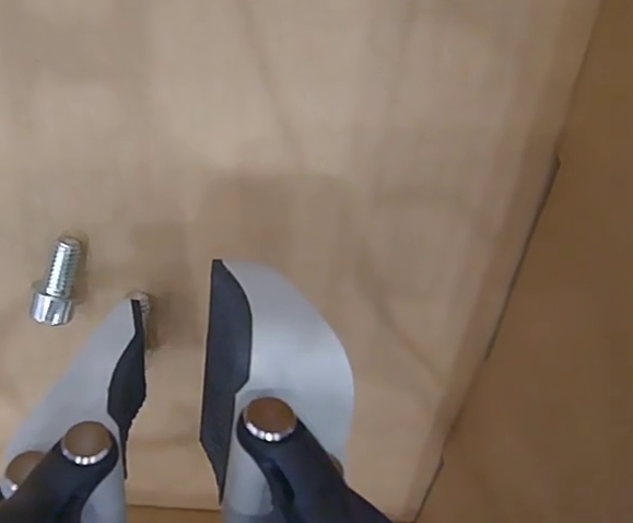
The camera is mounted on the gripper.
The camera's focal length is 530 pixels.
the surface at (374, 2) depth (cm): 11.9
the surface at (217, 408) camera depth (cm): 10.4
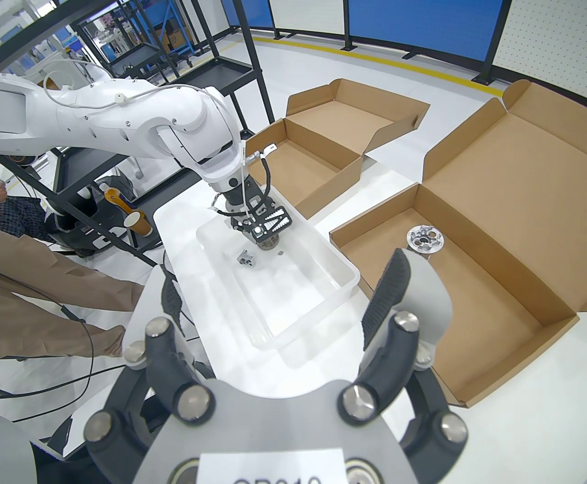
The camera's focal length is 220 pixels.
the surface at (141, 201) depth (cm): 102.4
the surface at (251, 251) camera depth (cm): 51.6
